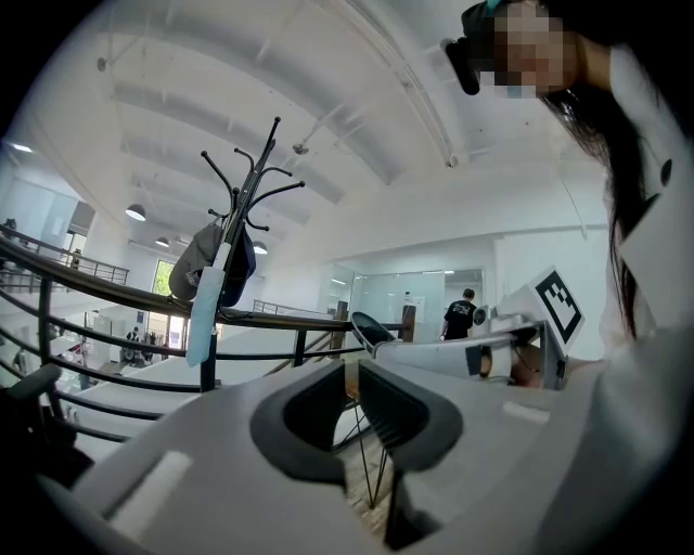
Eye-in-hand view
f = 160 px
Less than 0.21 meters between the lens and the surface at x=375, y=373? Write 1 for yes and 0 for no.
1
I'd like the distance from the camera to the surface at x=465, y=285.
3.5 meters
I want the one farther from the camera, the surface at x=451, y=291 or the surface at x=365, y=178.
the surface at x=451, y=291
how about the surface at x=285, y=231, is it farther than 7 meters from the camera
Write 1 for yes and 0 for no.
0
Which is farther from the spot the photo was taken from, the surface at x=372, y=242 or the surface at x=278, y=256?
the surface at x=278, y=256
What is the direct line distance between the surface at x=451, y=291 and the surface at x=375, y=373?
4.5 meters
